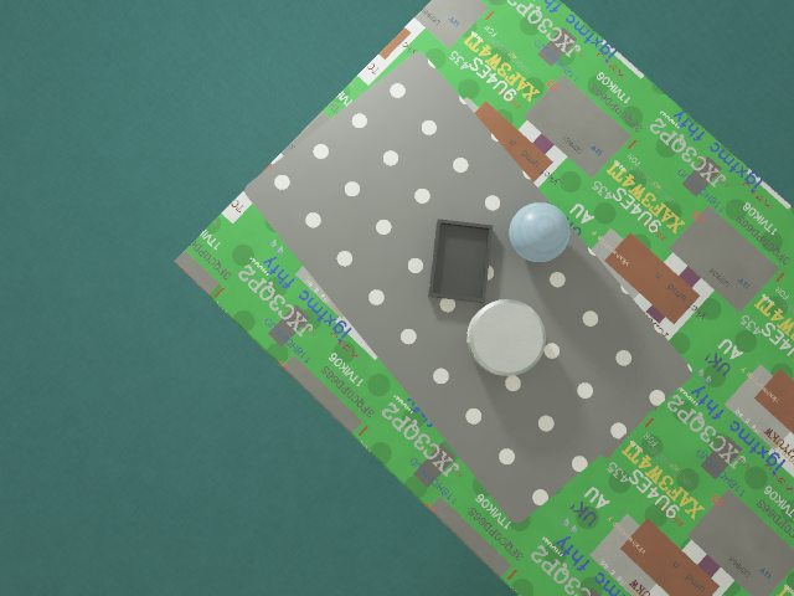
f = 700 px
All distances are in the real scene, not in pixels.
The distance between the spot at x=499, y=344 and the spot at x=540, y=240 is 122 millimeters.
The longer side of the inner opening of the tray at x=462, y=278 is 82 millimeters.
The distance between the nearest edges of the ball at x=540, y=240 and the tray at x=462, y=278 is 21 millimeters.
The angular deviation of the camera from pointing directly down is 5 deg.
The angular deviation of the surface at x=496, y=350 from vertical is 90 deg.
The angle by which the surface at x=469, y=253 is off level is 0 deg.
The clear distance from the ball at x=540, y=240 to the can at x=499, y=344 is 47 millimeters.
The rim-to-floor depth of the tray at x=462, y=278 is 8 millimeters.
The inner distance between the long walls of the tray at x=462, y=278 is 57 millimeters.
